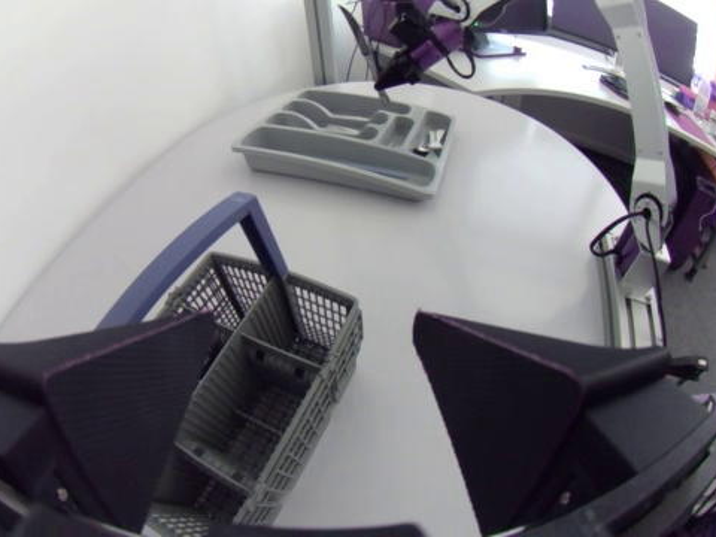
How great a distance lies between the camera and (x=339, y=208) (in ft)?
1.654

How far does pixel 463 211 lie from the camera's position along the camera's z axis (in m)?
0.493

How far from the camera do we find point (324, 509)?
25.0 centimetres

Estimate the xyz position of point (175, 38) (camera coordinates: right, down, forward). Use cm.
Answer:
(-41.5, -54.2, 57.1)

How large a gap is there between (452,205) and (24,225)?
2.468 feet

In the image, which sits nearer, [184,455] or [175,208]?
[184,455]

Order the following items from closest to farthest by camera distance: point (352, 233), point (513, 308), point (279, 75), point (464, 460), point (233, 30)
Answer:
point (464, 460), point (513, 308), point (352, 233), point (233, 30), point (279, 75)

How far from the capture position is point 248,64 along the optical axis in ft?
2.782

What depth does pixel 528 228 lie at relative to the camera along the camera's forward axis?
46.4cm

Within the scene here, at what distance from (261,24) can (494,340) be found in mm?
1133

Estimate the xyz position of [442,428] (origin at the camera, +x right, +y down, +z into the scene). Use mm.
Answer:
(85, 156, 298)

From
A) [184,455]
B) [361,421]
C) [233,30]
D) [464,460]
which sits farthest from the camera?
[233,30]

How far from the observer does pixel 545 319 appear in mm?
367

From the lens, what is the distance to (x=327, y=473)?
0.895 feet

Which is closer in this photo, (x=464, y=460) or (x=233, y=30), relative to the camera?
(x=464, y=460)

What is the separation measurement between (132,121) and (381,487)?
0.779m

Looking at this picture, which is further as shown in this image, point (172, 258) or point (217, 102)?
point (217, 102)

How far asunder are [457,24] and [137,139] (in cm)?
68.1

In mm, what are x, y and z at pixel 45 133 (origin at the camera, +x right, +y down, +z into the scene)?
(-550, -234, 371)

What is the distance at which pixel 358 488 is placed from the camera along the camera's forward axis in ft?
0.864

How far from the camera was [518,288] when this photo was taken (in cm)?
39.8

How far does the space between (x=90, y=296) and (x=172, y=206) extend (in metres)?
0.219
